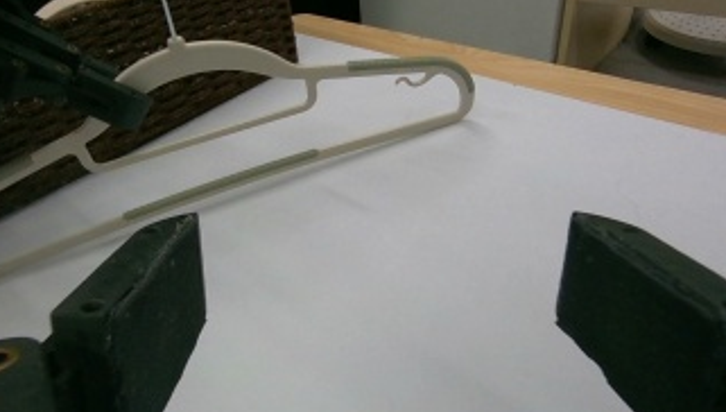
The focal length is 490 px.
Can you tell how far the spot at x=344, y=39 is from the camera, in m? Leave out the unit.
0.617
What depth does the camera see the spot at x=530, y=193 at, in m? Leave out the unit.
0.338
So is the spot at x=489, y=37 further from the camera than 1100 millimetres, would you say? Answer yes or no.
yes
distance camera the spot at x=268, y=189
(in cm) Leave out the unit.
37.2
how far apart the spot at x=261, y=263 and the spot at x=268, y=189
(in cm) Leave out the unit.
7.9
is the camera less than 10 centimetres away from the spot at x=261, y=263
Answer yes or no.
no
